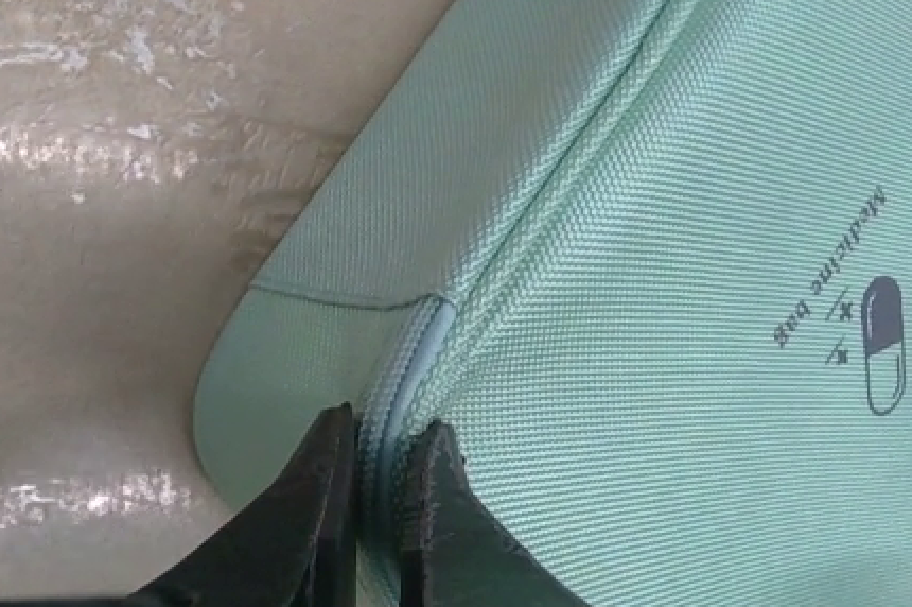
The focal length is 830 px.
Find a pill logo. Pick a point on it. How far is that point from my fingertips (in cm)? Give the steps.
Where the fingertips would meet: pixel (385, 434), depth ≈ 14.8 cm
Pill logo: pixel (881, 302), depth ≈ 21.3 cm
Forward = object depth − fingertip depth = 21.3 − 14.8 = 6.5 cm
Right of the fingertips ≈ 12.5 cm
Down from the fingertips ≈ -2.3 cm
Total distance = √(forward² + right² + down²) = √(6.5² + 12.5² + (-2.3)²) = 14.3 cm
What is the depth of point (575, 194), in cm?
14.5
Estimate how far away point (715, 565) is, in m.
0.176
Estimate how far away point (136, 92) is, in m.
0.192
